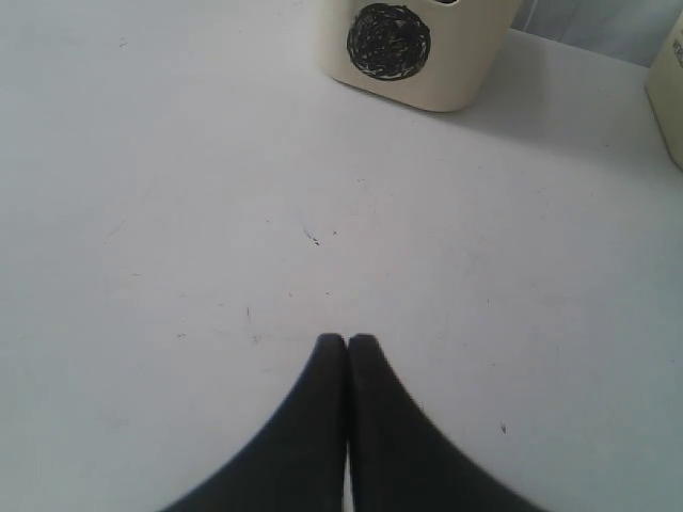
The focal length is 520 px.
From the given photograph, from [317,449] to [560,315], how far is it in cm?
28.8

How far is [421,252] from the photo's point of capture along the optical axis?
338mm

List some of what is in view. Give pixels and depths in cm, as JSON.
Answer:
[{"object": "circle bin", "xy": [411, 44], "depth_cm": 42.3}]

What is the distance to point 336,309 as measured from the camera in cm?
28.8

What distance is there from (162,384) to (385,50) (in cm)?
31.5

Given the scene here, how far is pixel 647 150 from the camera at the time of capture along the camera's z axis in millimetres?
500

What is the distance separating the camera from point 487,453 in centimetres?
24.6

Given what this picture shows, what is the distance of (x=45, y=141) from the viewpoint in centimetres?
33.7

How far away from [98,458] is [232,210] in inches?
6.26

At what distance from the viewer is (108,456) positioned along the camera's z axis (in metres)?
0.211

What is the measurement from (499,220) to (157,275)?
0.236 m

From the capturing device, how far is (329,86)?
466 mm

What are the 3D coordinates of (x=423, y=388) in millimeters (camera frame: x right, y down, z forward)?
(42, 79, 265)

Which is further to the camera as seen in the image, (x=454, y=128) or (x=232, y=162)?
(x=454, y=128)

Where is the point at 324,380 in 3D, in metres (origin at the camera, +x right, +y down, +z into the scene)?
(-0.003, 0.026, 0.093)

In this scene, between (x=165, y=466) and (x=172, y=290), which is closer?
(x=165, y=466)

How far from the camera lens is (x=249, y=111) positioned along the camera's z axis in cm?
41.3

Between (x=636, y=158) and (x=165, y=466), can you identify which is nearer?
(x=165, y=466)
